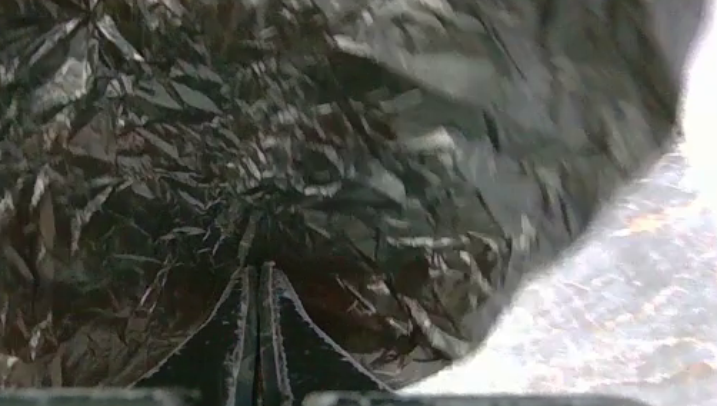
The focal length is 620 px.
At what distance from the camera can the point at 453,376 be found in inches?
16.99

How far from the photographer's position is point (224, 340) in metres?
0.096

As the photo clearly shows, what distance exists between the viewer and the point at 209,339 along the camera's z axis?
0.313 feet

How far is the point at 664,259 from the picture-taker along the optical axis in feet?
1.540

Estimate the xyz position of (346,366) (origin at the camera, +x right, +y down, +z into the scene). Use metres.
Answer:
(-0.002, 0.023, 0.088)

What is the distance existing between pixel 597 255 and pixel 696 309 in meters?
0.071

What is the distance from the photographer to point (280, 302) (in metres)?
0.116

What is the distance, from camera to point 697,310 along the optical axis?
458 mm

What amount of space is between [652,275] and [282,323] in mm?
421

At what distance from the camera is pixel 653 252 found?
47.1 centimetres

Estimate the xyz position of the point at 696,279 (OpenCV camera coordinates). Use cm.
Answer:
(23.2, 5.3, 46.6)

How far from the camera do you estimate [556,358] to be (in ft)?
1.441

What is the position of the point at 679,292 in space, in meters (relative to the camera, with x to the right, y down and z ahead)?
(0.219, 0.062, 0.462)

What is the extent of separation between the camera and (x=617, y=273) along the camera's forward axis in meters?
0.463
